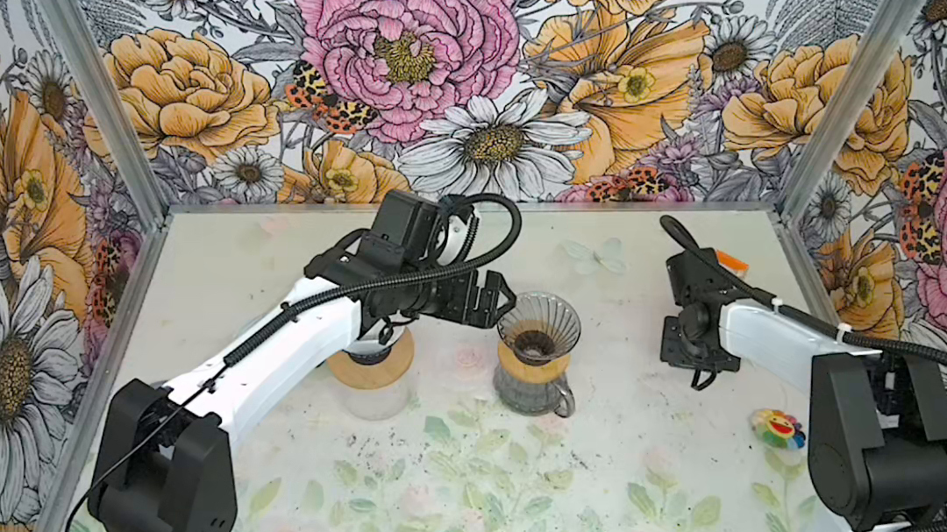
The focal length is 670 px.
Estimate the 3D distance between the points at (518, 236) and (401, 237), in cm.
11.8
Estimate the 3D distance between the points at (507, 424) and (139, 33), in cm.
80.4
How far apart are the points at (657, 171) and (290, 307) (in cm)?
87.4
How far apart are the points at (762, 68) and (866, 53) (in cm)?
14.6
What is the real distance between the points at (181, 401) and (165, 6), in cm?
72.6
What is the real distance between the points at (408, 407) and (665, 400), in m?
0.381
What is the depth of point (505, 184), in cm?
124.3
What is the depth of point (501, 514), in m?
0.878
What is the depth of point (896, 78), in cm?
99.3
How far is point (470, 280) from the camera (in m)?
0.753
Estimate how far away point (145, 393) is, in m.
0.482
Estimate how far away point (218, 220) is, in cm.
124.0
